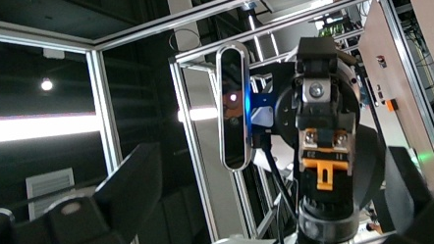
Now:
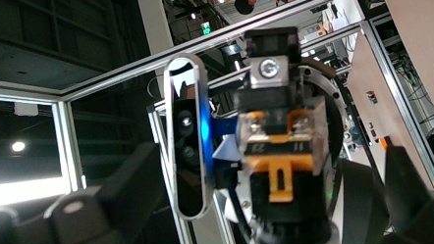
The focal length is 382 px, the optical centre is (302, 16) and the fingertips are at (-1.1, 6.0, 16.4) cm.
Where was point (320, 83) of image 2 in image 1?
[342, 72]
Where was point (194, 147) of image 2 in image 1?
[239, 118]
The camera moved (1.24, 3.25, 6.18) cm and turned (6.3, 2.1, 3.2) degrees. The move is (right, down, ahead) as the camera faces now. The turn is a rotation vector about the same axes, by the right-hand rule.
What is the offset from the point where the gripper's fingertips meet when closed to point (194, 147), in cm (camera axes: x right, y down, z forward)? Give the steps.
In image 1: (239, 118)
Lens distortion: small
Corrected for the turn = (239, 118) rotated by (-6.3, -2.1, -3.2) degrees = (229, 169)
Disparity in x = 229 - 194 = 35 px
Pixels from centre = 229 - 302 = -73 px
Depth = (focal length × move right - pixels from centre × move ahead) / disparity = (382 × 1.24 - (-73) × 6.18) / 35 = (473.68 - (-451.14)) / 35 = 924.82 / 35 = 26.4 cm
Right of the camera ≈ -7.5 cm
Down from the camera ≈ 9.2 cm
From the fingertips = (right, down, depth) - fingertips = (-7.5, 9.2, 26.4) - (-1.1, 6.0, 16.4) = (-6.4, 3.2, 10.0) cm
If I closed now, would that point be between the fingertips? no
